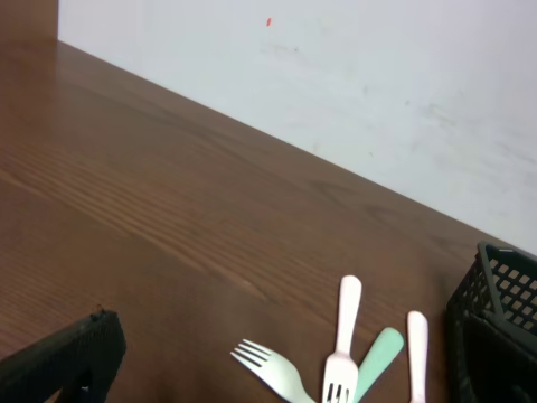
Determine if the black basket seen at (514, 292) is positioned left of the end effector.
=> No.
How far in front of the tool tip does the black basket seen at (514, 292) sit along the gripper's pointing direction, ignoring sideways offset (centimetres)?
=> 23.6cm.
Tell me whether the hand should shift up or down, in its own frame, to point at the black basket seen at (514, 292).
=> Down.
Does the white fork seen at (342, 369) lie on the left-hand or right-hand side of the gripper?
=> Right.
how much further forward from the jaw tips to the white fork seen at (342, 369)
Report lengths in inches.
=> 5.4in.
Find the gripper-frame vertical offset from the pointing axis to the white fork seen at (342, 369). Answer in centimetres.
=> Down by 18.5cm.
